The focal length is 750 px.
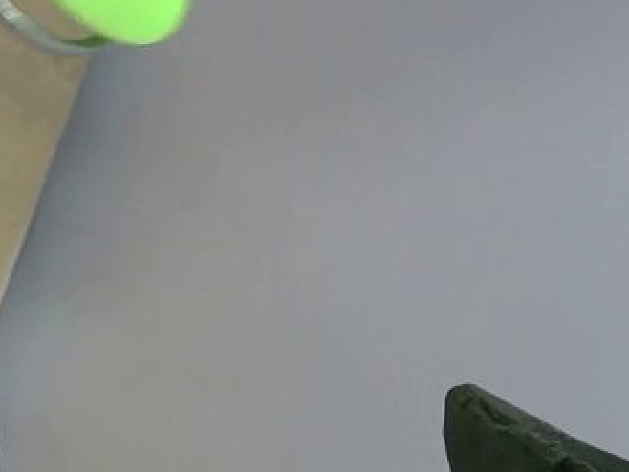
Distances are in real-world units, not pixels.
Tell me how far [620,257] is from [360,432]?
153 millimetres

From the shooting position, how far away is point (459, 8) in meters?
0.492

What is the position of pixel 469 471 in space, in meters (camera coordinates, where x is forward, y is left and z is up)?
(0.134, -0.027, -0.042)

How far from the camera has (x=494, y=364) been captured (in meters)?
0.378

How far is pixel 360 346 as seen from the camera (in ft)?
1.369

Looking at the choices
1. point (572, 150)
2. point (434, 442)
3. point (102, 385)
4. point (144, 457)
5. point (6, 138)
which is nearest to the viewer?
point (434, 442)

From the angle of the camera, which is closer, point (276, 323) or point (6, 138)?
point (276, 323)

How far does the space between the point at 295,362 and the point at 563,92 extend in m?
0.207

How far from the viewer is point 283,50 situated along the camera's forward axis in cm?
55.5

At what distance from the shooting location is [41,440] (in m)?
0.492

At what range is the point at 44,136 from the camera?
1.852 ft

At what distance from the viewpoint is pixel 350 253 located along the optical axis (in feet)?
1.472

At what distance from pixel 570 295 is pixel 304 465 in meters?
0.160

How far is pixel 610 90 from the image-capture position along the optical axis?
0.417 meters

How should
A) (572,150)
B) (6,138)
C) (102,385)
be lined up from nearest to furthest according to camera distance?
(572,150) → (102,385) → (6,138)

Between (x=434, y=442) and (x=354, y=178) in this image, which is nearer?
(x=434, y=442)

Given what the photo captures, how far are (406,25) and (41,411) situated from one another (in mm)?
359

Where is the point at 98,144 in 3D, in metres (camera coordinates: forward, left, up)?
(0.609, 0.177, 0.075)

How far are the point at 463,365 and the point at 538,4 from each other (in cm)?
22.0

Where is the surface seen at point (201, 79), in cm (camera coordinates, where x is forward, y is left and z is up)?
(58.4, 8.8, 11.9)

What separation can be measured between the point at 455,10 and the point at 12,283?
0.381 metres

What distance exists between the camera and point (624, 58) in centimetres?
42.2
